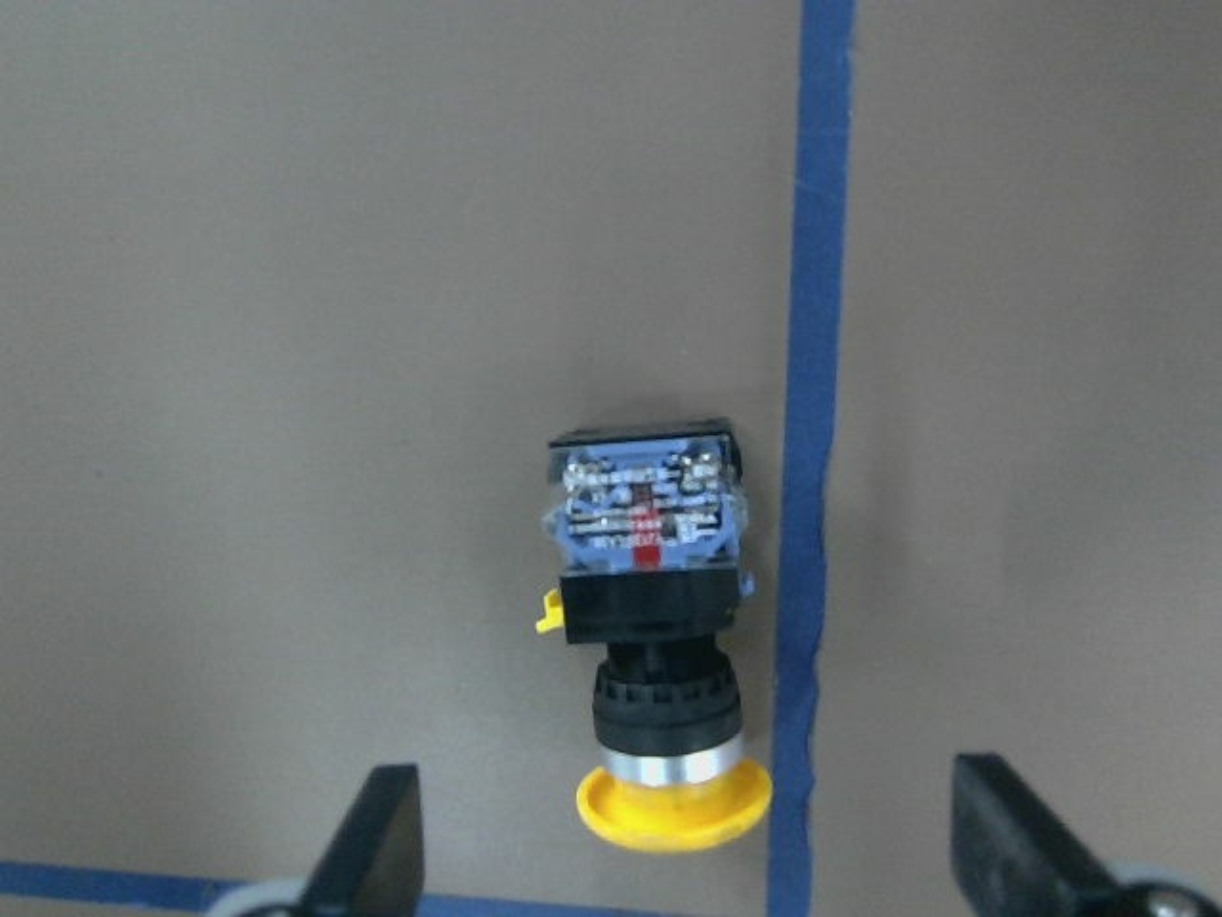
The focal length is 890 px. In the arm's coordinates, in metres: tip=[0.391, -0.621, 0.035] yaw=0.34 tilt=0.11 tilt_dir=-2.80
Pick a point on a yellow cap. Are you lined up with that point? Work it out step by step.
Yellow cap: at (684, 816)
Where the gripper would land: (681, 775)
Error right in the picture ≈ 0.000 m
Error up in the picture ≈ -0.009 m
Picture right, in the arm's axes = (cos(yaw), sin(yaw)) = (cos(0.34), sin(0.34)) = (0.943, 0.333)
Picture up, in the arm's axes = (-sin(yaw), cos(yaw)) = (-0.333, 0.943)
Move = error right * picture right + error up * picture up = 0.000 * (0.943, 0.333) + (-0.009) * (-0.333, 0.943) = (0.003, -0.008) m
New position = tip + move = (0.391, -0.621) + (0.003, -0.008) = (0.394, -0.629) m
Distance to move = sqrt(0.003^2 + (-0.008)^2) = 0.009 m
Lined up (within 0.02 m)? 0.009 < 0.02, so yes
